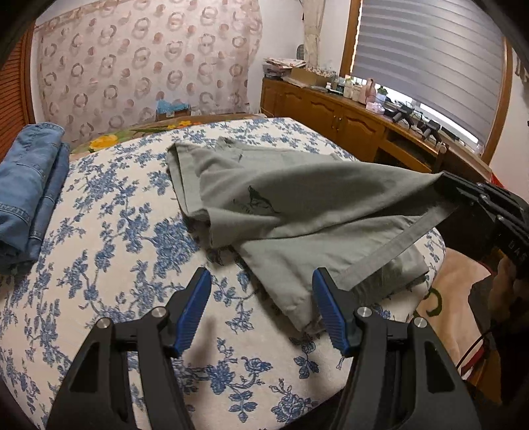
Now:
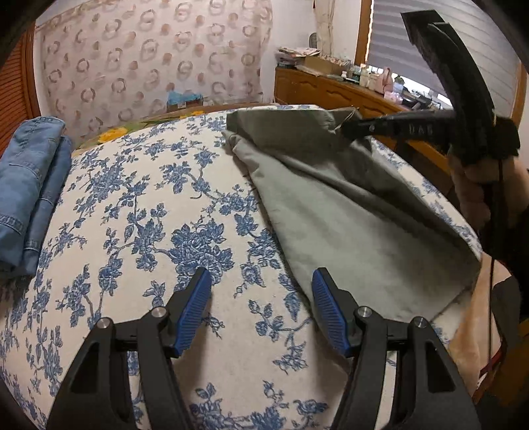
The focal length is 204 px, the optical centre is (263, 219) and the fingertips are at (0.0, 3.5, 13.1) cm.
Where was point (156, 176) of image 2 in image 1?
[144, 181]
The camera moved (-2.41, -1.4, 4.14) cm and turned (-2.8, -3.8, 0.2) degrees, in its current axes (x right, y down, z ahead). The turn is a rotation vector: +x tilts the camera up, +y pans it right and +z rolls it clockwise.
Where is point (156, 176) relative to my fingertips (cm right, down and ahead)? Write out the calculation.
Match in image 1: (144, 181)
Lens distortion: too large to triangulate
Depth by eye ≈ 20.2 cm
Right of the camera ≈ -12.0 cm
Down from the camera ≈ -4.8 cm
Offset = (right, down, depth) - fingertips = (-12.0, -4.8, 20.2) - (0.0, 3.5, 13.1) = (-12.0, -8.3, 7.1) cm
Between the fingers? no
